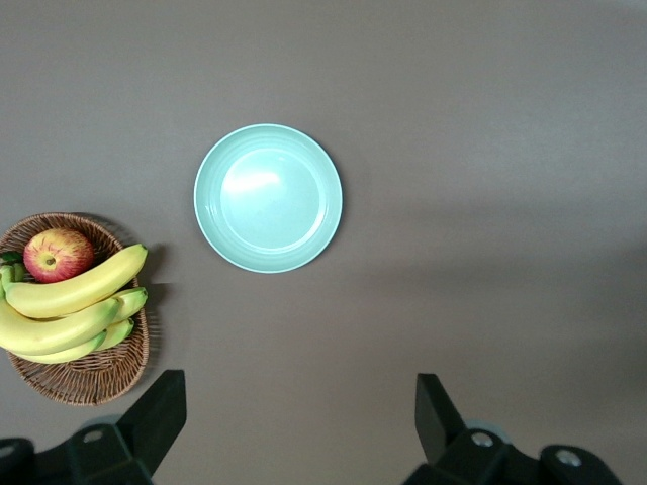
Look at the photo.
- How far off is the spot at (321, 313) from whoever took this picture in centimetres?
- Around 57.2 cm.
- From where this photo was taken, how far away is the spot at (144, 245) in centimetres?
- About 55.7 cm from the camera.
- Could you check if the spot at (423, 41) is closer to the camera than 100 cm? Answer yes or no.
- yes
